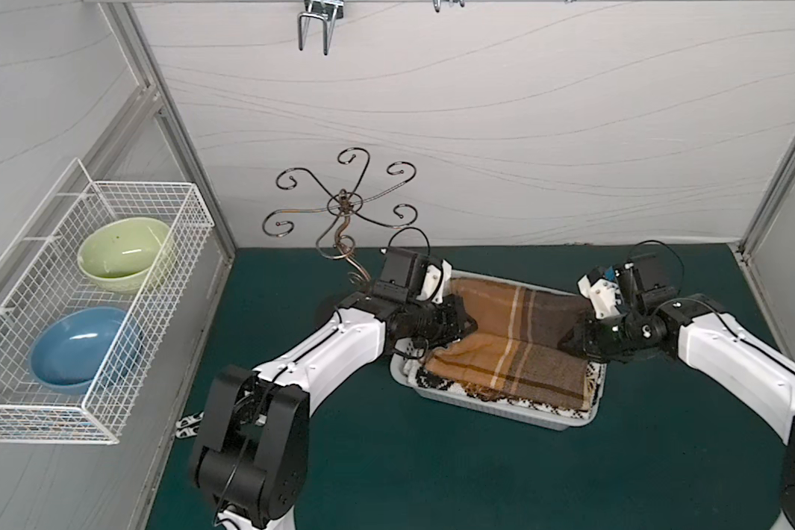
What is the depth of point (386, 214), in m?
0.836
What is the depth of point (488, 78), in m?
0.953
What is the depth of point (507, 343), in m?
0.876
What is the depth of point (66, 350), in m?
0.651
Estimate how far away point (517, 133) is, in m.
1.046
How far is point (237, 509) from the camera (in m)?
0.508
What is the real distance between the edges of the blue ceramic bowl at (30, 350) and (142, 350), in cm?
13.5
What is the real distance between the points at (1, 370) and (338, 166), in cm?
51.5
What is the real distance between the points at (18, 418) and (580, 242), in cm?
104.2
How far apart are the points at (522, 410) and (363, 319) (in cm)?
32.5
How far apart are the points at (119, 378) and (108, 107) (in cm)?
49.6
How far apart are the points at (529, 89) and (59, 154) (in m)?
0.727
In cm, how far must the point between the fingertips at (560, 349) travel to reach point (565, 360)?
4.6
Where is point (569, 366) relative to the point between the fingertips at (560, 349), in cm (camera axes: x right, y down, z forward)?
0.4, 2.0, -5.7
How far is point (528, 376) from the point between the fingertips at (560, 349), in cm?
9.8
